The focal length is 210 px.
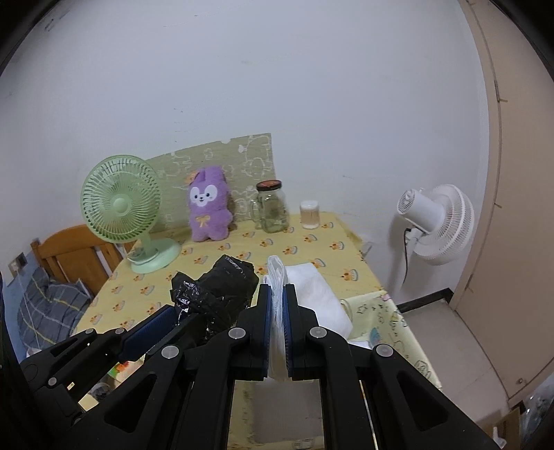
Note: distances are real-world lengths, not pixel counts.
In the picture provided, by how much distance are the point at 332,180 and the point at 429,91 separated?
0.568 m

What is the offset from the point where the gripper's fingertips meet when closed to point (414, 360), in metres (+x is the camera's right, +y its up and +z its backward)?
(0.135, -0.085, -0.021)

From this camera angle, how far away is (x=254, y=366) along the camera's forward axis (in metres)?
0.065

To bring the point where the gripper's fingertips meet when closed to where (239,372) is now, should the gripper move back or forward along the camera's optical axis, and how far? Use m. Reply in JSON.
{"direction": "back", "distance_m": 0.064}

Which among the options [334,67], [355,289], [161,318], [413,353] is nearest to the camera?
[161,318]

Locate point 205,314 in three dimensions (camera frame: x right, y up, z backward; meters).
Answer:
(-0.048, -0.054, -0.136)

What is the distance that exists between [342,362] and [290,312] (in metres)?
0.037

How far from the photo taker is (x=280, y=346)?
0.106 metres

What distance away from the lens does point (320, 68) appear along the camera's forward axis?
0.494 m

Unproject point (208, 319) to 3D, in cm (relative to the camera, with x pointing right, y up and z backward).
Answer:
(-4.6, -5.7, -13.6)

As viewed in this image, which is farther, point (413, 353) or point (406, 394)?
point (413, 353)

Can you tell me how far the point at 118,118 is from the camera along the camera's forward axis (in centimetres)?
50.0

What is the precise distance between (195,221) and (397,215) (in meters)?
0.733

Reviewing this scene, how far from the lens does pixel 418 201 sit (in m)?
0.529

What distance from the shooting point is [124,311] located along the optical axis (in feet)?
1.234

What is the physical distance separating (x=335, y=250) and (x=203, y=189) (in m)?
0.405

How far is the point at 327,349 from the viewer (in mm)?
68

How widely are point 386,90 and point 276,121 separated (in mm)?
406

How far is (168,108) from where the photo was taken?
52.0 centimetres

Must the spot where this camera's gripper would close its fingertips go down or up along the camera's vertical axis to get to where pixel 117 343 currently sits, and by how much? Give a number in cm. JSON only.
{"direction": "down", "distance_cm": 2.6}

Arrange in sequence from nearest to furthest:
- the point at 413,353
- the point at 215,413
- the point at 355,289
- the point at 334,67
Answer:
the point at 215,413, the point at 413,353, the point at 355,289, the point at 334,67

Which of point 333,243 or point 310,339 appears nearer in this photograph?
point 310,339

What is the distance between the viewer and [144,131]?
0.542 metres

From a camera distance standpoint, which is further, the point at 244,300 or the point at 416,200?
the point at 416,200

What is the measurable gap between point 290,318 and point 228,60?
701 millimetres

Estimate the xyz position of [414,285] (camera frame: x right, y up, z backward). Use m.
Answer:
(0.751, -0.256, -0.951)

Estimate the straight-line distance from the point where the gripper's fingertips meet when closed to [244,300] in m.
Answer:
0.044
